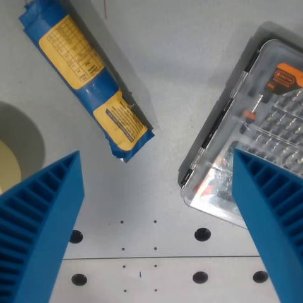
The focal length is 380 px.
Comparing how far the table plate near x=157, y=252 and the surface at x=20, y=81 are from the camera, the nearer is the surface at x=20, y=81.
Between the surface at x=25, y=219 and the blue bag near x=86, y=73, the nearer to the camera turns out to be the surface at x=25, y=219.
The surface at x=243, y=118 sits 0.344 metres from the camera.
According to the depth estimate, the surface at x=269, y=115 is 0.342 metres from the camera.
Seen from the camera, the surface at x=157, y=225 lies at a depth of 0.414 metres.
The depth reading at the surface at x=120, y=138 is 0.342 metres.
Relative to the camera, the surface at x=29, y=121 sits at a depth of 0.365 metres.
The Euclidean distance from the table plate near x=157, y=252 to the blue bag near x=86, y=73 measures 0.220 metres.
